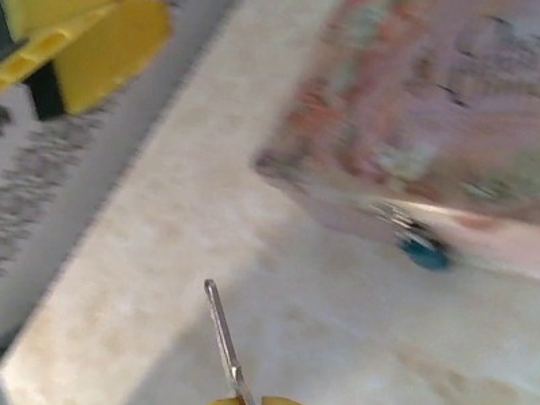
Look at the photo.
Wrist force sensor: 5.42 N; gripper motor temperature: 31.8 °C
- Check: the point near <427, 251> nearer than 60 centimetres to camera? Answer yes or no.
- yes
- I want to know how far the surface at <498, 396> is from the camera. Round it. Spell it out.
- twenty-nine centimetres
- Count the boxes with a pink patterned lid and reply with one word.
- One
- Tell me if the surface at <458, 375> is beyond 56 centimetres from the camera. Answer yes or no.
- no
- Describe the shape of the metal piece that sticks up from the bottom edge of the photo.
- It is long, thin and rod-like with a rounded tip.
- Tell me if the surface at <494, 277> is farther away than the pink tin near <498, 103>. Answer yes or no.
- yes
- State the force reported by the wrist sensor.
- 5.42 N
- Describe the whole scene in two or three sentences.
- A pink and purple box with a floral-looking pattern and a metal clasp sits on a pale, mottled surface at the upper right. A thin metal rod with a yellow base pokes up from the bottom edge, and a yellow and black object is partly visible at the top left. The image is rather blurry.
